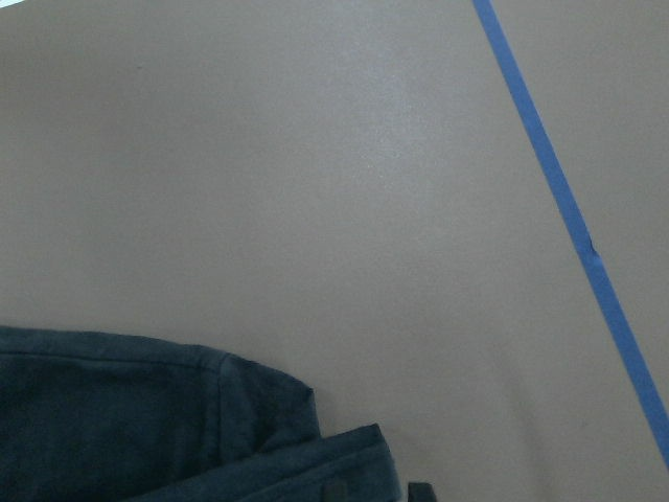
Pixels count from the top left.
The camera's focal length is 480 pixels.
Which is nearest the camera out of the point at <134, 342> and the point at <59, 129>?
The point at <134, 342>

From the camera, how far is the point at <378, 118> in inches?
Around 11.2 inches

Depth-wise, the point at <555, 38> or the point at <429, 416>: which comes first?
The point at <429, 416>

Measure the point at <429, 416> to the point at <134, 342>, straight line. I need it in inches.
Around 6.2 inches

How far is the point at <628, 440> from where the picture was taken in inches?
Around 9.1 inches

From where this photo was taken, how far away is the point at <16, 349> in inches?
Around 10.0 inches

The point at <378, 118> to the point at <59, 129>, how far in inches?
Around 7.7 inches

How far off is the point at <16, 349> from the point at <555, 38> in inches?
Around 13.9 inches

